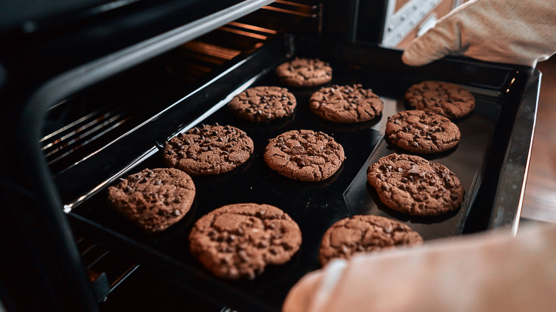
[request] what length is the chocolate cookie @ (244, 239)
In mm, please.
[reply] 83
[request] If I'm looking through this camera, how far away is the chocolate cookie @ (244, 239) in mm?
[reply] 380
